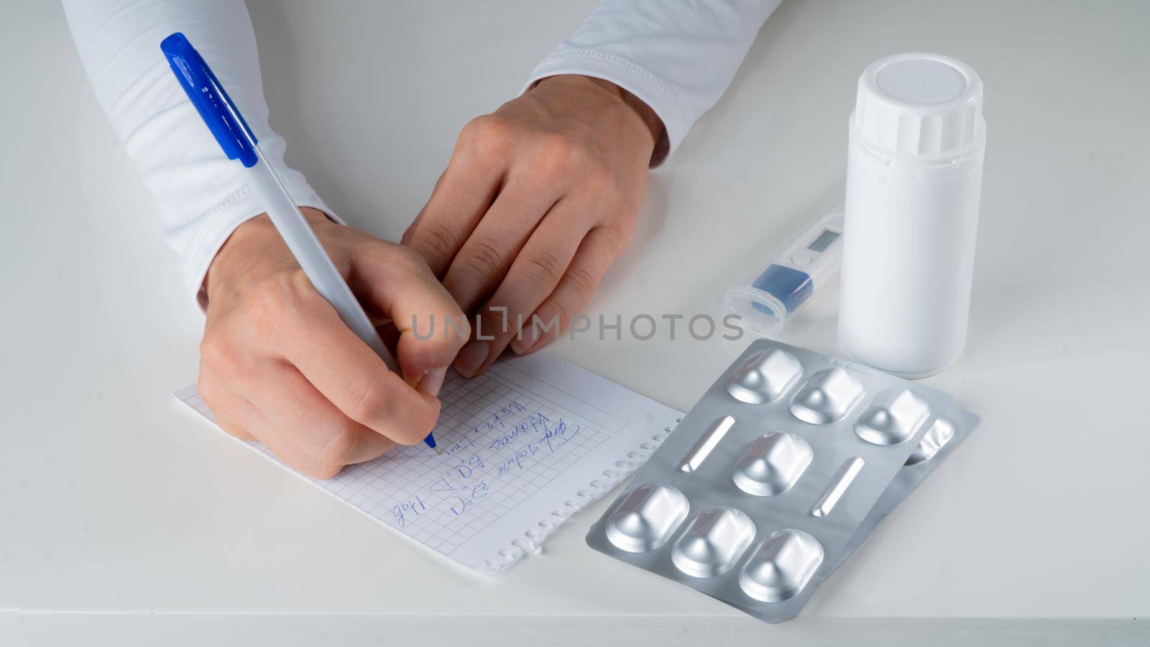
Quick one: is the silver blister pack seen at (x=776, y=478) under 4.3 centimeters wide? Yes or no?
No.

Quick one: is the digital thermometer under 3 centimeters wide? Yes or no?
Yes.

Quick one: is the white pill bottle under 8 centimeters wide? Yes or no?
Yes.

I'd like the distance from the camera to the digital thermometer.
55.0 centimeters.

